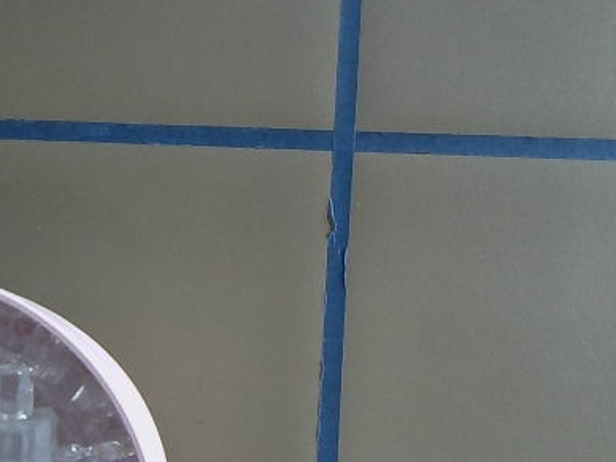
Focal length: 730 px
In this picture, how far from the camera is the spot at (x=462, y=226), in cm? around 35.2 cm
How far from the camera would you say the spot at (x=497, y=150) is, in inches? around 13.9 in
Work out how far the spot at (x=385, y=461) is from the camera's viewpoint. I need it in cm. around 34.9 cm
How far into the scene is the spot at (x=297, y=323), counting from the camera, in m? around 0.357 m
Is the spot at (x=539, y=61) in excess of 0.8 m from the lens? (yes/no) no
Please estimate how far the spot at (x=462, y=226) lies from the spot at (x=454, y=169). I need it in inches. around 1.1 in
